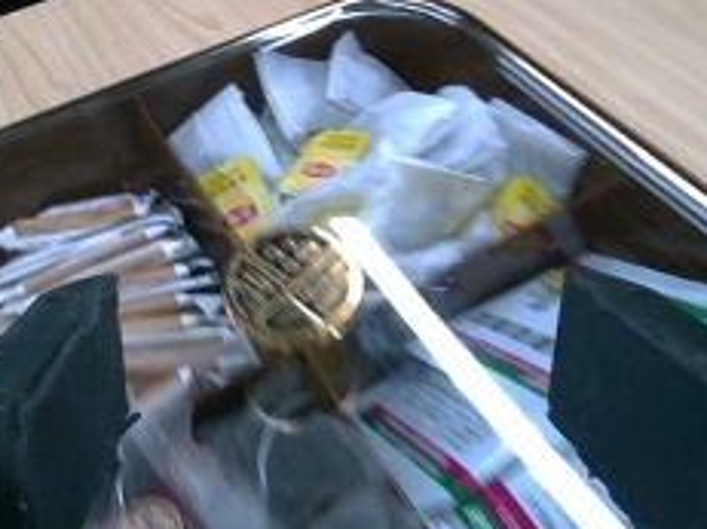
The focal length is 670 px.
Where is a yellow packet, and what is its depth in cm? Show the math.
Pixel: (335, 148)
Opposite edges: (279, 183), (362, 131)
Size in the image = sqrt((362 - 279)^2 + (183 - 131)^2) = 98 px
True size: about 3.5 cm
Distance from the camera = focal length * true size / size in the image = 670 * 3.5 / 98 = 23.9 cm
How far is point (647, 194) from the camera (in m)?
0.21
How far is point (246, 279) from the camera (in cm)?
15.9
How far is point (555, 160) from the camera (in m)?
0.23
